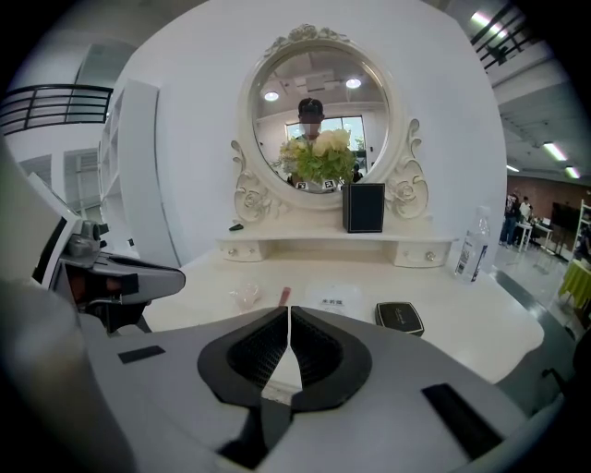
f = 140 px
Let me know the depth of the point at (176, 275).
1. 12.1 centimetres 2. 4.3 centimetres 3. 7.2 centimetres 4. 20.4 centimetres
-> 1.
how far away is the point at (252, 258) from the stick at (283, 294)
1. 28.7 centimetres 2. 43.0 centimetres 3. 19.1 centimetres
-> 3.
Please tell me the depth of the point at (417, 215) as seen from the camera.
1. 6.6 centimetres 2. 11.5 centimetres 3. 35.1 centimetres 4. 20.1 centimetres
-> 3.
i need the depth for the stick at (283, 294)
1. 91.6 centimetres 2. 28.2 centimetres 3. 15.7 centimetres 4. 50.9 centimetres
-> 2.
